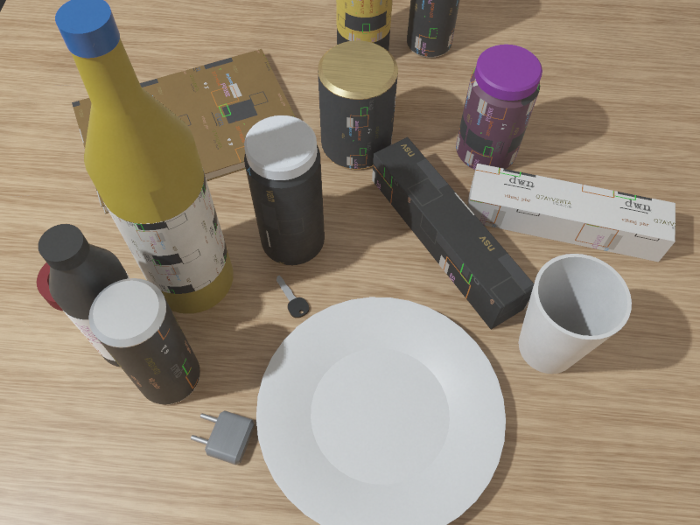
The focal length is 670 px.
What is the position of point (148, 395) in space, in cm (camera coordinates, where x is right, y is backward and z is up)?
(-16.4, -54.3, -10.8)

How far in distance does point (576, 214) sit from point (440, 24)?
0.265 metres

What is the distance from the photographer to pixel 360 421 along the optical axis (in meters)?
0.554

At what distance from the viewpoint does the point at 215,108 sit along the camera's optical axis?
2.336ft

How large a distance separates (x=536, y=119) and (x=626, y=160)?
103 millimetres

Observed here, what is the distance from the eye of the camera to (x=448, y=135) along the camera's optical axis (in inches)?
28.06

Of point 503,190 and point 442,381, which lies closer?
point 442,381

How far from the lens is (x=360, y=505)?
20.25 inches

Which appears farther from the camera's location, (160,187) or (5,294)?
(5,294)

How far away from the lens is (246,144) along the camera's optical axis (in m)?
0.516

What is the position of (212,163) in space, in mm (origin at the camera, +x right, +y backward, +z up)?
(-140, -676, 101)

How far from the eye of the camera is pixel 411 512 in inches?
20.10

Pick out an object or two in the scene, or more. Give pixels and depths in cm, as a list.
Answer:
- can (356, 102): 60.0 cm
- plate (381, 416): 55.7 cm
- key (294, 301): 61.0 cm

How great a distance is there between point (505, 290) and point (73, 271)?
34.2 cm

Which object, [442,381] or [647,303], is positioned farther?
[647,303]

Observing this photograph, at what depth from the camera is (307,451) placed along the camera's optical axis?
1.765 feet

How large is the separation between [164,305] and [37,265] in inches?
9.30

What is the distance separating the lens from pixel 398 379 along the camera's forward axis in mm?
573
